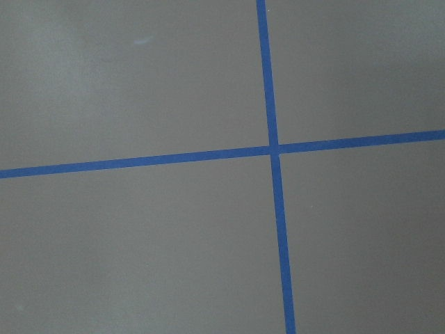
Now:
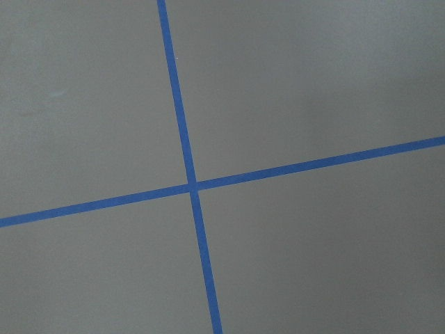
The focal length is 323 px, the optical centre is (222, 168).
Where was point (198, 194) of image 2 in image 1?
[279, 157]
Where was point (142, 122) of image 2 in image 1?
[227, 77]
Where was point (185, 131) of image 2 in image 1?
[271, 90]
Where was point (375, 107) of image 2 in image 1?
out of view
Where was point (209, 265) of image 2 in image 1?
[284, 231]
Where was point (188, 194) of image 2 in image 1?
[268, 156]
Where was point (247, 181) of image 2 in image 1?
[334, 148]
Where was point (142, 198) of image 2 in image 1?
[221, 156]
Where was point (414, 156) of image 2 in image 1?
out of view
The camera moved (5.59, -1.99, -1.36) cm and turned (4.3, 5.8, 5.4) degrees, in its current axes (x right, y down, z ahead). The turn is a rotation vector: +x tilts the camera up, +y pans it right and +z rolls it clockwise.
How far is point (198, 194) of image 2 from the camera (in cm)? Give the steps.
Same point in image 1: (279, 157)
Lens distortion: small
Without the rotation = (279, 157) rotated by (-4.3, -5.8, -5.4) degrees = (246, 178)
Disparity in x = 246 - 198 = 48 px
Pixels from centre = 246 - 222 = 24 px
Depth = (focal length * move right - pixels from centre * move ahead) / disparity = (323 * 5.59 - 24 * (-1.36)) / 48 = (1805.57 - (-32.64)) / 48 = 1838.21 / 48 = 38.3 cm
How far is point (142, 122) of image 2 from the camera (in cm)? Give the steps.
Same point in image 1: (227, 77)
Lens distortion: small
Without the rotation = (227, 77) rotated by (-4.3, -5.8, -5.4) degrees = (187, 104)
Disparity in x = 187 - 142 = 45 px
Pixels from centre = 187 - 222 = -35 px
Depth = (focal length * move right - pixels from centre * move ahead) / disparity = (323 * 5.59 - (-35) * (-1.36)) / 45 = (1805.57 - 47.6) / 45 = 1757.97 / 45 = 39.1 cm
